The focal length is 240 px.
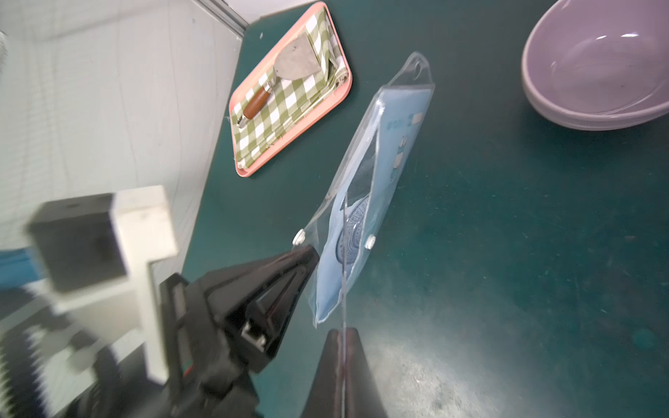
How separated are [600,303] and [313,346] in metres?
0.32

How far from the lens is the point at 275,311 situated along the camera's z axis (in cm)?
17.1

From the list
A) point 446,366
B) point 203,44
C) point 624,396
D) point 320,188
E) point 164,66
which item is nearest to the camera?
point 624,396

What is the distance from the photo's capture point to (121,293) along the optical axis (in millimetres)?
110

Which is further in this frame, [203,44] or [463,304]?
[203,44]

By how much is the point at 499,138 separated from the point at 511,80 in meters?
0.06

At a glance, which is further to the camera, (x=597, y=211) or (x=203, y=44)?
(x=203, y=44)

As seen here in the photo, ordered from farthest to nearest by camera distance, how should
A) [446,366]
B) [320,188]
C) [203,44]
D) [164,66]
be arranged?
[203,44] > [164,66] > [320,188] > [446,366]

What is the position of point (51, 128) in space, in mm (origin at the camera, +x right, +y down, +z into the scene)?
(-485, -128, 418)

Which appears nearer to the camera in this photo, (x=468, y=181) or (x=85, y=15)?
(x=468, y=181)

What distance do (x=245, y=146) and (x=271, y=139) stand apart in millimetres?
77

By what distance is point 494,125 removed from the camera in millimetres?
271

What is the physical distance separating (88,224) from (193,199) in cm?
57.4

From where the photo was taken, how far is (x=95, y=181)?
47.4 cm

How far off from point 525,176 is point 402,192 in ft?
0.42

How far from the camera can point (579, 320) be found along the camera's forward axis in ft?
0.69

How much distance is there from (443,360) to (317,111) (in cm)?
38.0

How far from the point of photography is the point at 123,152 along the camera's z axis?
1.628 ft

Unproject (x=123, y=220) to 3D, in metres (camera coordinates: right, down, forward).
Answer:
(-0.090, 0.005, 0.104)

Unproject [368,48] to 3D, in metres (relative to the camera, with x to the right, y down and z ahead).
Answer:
(0.056, -0.245, 0.393)

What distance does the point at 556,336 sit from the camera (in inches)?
8.48

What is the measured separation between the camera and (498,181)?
10.24 inches

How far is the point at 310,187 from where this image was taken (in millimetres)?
416
